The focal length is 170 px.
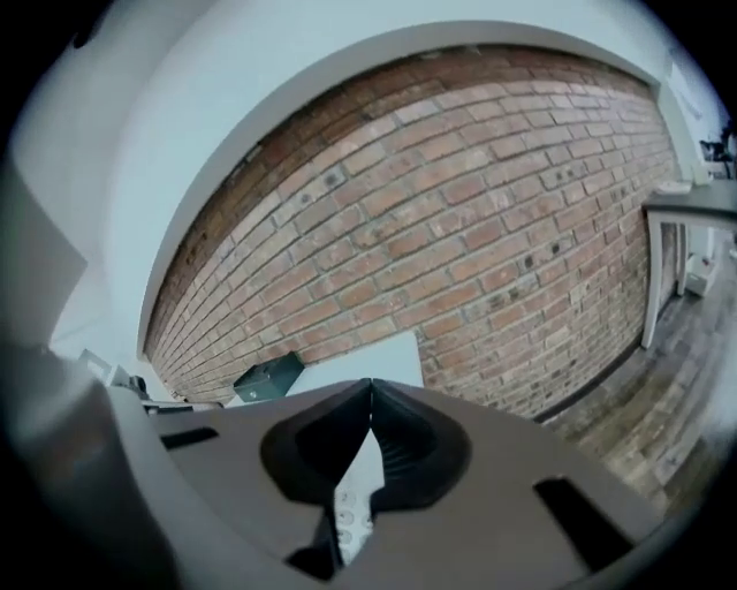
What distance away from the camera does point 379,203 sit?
0.405 m

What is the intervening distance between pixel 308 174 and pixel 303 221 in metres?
0.133

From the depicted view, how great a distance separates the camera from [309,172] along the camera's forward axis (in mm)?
405

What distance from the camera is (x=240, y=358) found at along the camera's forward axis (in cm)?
65.4

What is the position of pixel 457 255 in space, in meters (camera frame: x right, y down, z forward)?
(0.220, -0.102, 0.409)

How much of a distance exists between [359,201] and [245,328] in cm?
62.2

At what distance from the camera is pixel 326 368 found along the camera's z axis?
518mm

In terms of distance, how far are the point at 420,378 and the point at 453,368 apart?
10.29 inches

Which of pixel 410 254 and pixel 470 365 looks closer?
pixel 410 254

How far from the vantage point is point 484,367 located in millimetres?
479

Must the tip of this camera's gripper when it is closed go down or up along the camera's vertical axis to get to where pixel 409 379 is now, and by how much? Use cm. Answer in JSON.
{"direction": "down", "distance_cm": 11.3}

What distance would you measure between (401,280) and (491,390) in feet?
1.675

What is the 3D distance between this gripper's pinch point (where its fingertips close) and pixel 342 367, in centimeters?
41.7

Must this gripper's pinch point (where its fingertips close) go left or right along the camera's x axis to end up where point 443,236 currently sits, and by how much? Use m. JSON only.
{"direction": "right", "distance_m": 0.189}

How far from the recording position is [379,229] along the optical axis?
423 millimetres

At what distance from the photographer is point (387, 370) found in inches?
15.13

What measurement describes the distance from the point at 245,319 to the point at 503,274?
86.7 cm

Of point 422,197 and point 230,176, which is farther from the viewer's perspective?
point 230,176

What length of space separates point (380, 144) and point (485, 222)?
33.1cm

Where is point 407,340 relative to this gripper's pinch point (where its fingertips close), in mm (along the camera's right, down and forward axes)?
(104, 67, 344)

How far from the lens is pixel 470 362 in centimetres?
48.1

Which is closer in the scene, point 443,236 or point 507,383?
point 443,236

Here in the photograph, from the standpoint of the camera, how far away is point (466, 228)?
38.8cm

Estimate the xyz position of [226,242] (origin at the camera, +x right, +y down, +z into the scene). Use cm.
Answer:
(-51.9, -19.0, 50.7)

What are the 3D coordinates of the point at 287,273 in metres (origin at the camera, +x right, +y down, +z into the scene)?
(-0.253, -0.066, 0.498)
